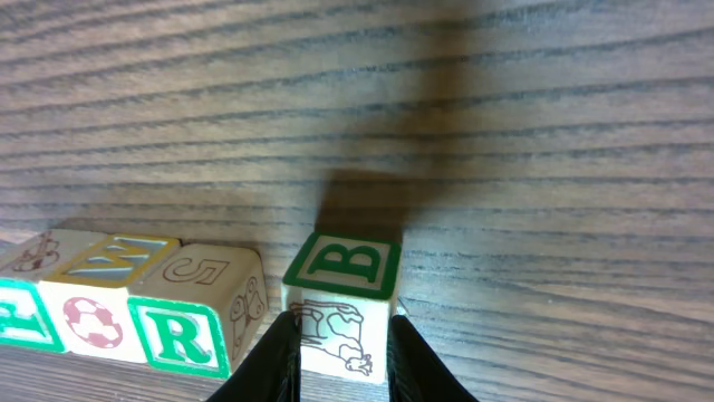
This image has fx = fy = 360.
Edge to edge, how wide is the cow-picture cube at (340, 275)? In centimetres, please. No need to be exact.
3 centimetres
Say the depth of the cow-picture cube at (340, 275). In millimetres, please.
97 millimetres
